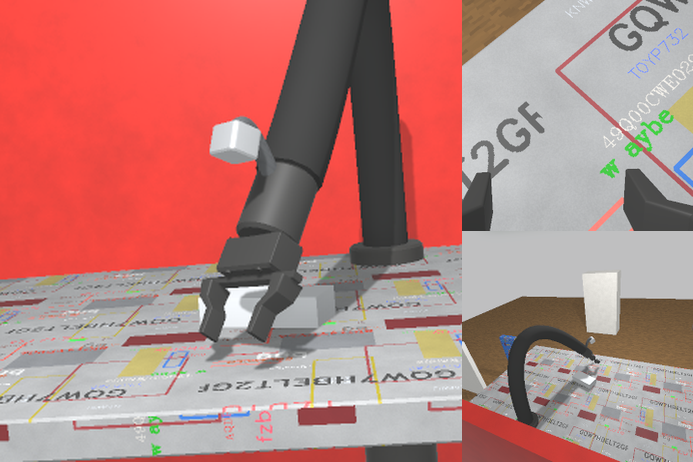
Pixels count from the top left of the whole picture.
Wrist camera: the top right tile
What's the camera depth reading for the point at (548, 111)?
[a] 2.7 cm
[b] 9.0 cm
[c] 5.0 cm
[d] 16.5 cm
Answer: d
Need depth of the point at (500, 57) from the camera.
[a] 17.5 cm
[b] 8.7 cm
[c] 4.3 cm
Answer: a
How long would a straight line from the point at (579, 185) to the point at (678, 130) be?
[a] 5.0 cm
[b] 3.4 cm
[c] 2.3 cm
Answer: a
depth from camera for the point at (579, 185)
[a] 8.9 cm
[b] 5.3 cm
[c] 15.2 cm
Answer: c
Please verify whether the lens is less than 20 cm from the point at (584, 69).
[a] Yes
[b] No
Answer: a
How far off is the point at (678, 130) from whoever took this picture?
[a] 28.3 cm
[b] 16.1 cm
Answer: b
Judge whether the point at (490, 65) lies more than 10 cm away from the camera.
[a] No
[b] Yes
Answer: b
